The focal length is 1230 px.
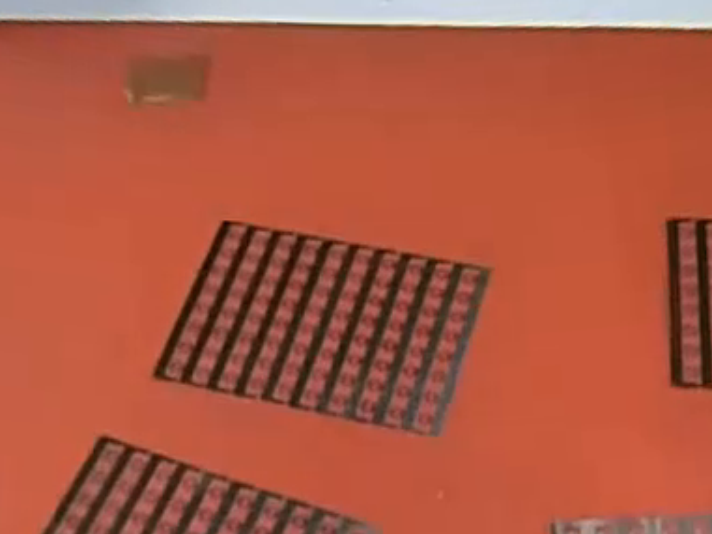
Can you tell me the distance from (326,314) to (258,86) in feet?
0.315

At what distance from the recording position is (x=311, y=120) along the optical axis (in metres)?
0.399

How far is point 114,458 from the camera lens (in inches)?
13.31

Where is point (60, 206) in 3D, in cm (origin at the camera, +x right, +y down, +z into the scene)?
(-9.3, -1.9, 39.6)

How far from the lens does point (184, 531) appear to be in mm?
323

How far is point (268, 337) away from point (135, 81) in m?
0.116

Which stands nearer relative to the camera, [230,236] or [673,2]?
[230,236]

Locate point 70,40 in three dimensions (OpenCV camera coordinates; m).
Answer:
(-0.099, -0.079, 0.436)

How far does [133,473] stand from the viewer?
33.6 cm

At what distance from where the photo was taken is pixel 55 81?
1.392ft

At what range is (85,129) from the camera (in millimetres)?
408

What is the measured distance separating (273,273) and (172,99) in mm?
83

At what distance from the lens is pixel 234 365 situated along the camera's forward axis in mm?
350

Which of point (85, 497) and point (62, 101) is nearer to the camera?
point (85, 497)

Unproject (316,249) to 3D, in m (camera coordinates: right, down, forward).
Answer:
(-0.012, -0.005, 0.368)

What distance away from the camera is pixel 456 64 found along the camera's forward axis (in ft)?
1.335

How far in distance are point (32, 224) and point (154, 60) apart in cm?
7.2

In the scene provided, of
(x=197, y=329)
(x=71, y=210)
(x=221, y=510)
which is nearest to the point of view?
(x=221, y=510)

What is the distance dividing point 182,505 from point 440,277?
96mm

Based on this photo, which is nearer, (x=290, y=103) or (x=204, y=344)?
(x=204, y=344)

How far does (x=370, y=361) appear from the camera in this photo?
0.344 metres

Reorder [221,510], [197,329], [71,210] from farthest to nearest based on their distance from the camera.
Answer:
1. [71,210]
2. [197,329]
3. [221,510]
